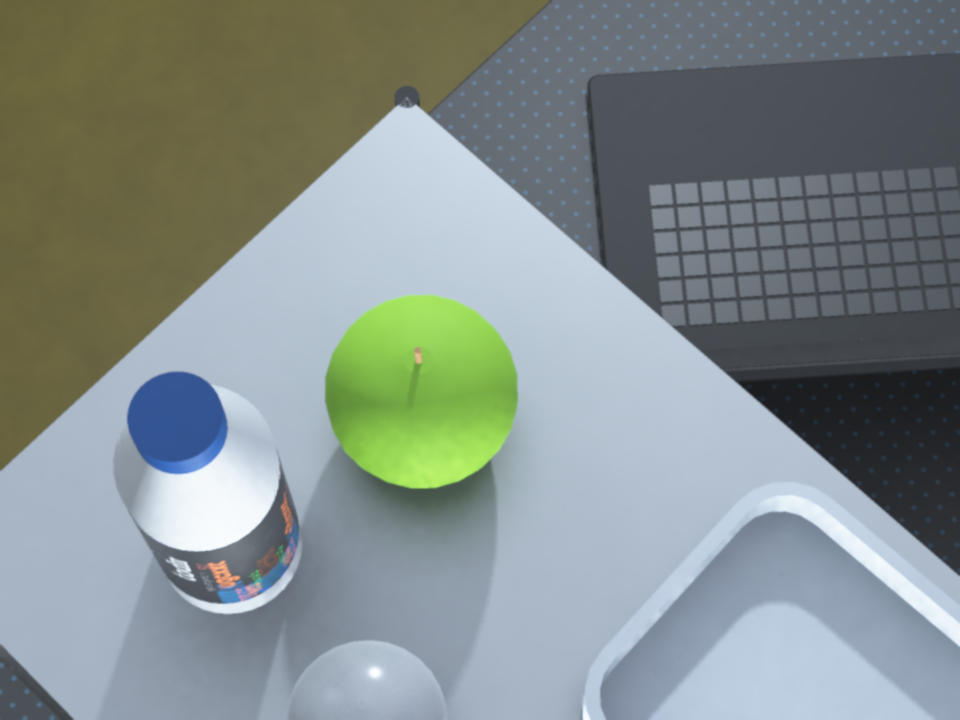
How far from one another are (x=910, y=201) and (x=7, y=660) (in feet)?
2.733

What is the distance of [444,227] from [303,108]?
4.801 ft

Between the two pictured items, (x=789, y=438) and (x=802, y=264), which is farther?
(x=802, y=264)

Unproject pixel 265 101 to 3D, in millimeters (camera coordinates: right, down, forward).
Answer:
(-231, -278, 2288)

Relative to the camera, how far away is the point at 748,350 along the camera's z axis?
1.465 meters

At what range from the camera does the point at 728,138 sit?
157.0 cm

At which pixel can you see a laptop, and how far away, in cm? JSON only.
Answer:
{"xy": [788, 210], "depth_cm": 154.8}

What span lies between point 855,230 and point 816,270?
0.141 ft

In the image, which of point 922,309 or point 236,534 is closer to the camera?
point 236,534

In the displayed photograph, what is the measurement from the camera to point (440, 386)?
2.481 feet

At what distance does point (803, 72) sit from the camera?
1589mm

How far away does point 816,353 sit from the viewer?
139.3 cm

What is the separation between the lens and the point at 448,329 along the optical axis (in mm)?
765

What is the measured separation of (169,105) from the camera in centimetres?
228.7

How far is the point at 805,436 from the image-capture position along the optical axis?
4.927ft

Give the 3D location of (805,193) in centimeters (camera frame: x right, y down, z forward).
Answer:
(23.8, -12.2, 155.4)

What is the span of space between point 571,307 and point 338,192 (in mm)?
105

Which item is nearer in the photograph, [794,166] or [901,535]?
[901,535]
